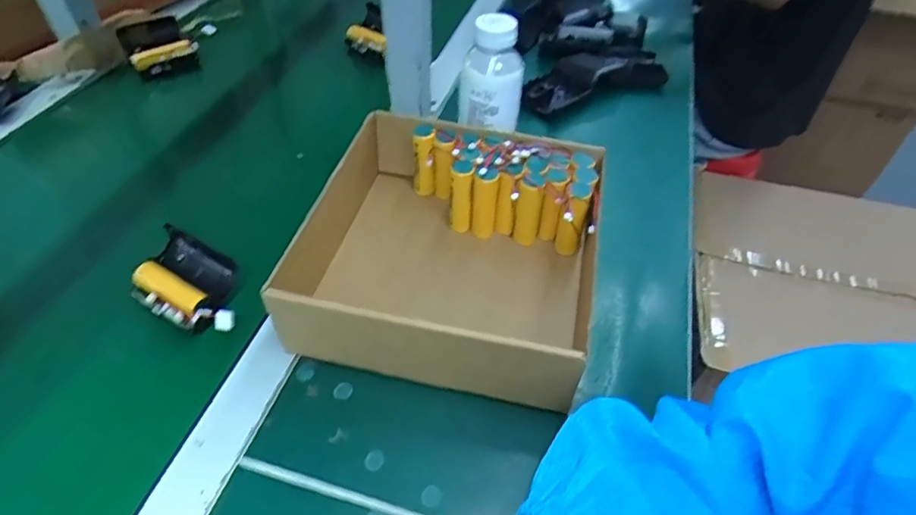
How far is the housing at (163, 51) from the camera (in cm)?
73.5
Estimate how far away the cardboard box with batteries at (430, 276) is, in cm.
47.1
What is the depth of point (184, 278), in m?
0.436
